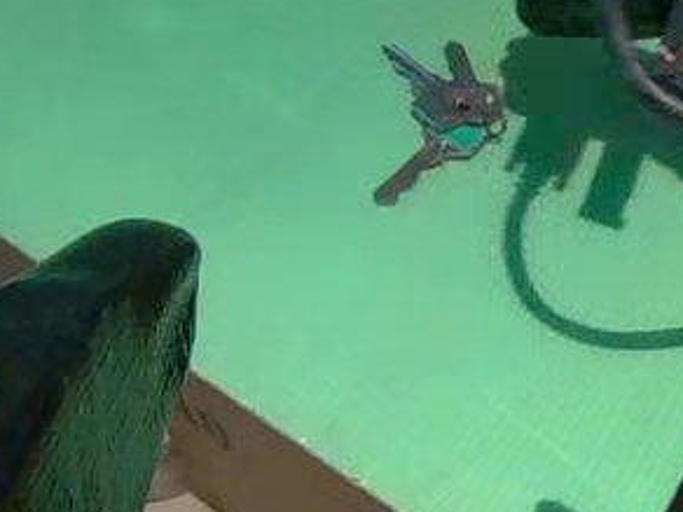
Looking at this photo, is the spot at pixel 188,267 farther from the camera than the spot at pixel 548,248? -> No
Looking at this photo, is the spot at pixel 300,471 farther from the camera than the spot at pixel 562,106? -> No
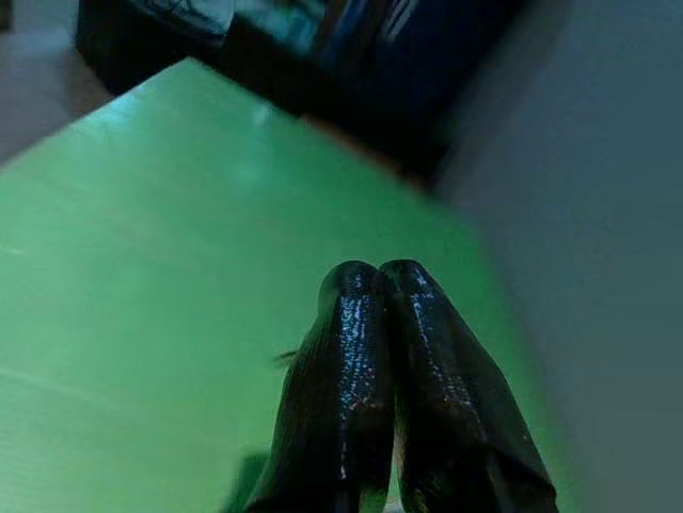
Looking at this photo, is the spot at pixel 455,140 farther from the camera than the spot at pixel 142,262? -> Yes
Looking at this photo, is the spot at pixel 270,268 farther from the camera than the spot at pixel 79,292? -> Yes
